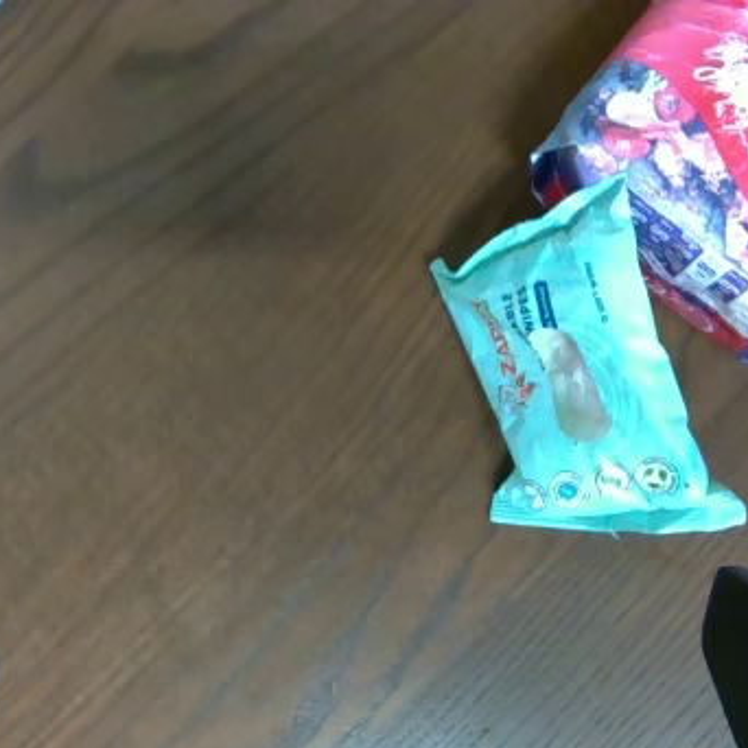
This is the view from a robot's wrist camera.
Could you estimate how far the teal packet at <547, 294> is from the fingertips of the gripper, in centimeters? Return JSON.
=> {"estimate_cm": 18.8}
